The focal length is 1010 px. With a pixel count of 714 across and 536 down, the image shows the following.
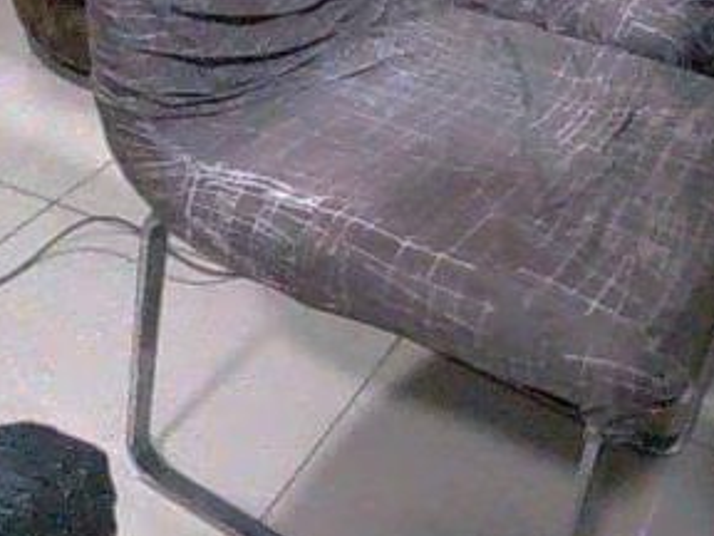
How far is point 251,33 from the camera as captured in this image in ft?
2.709

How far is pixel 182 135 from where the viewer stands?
771 mm

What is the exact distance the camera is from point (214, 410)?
111.2cm

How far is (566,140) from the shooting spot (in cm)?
78.3

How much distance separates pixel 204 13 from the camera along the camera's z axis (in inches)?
30.66

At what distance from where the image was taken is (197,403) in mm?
1121

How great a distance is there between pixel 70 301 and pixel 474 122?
645 millimetres

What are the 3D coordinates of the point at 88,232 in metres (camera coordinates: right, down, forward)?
(-0.357, -0.045, 1.353)

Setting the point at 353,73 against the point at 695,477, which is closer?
the point at 353,73

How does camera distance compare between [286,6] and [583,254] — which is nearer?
[583,254]

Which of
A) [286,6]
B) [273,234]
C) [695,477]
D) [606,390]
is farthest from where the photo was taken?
[695,477]

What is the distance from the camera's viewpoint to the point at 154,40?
0.745 metres

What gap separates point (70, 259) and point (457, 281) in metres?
0.789

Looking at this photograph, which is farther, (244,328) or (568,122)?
(244,328)

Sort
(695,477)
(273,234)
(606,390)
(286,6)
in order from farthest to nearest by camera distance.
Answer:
(695,477) > (286,6) > (273,234) > (606,390)

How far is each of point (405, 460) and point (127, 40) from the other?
0.533 meters

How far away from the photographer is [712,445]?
109.9 centimetres

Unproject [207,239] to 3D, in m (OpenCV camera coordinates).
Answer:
(-0.111, -0.020, 0.752)

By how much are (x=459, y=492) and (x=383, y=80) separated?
1.417ft

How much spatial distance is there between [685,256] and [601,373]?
0.120 meters

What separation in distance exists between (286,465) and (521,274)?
1.615 feet

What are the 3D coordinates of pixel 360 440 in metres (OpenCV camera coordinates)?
(0.004, 0.188, 1.082)

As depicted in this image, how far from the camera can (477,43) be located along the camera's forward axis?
91.4cm
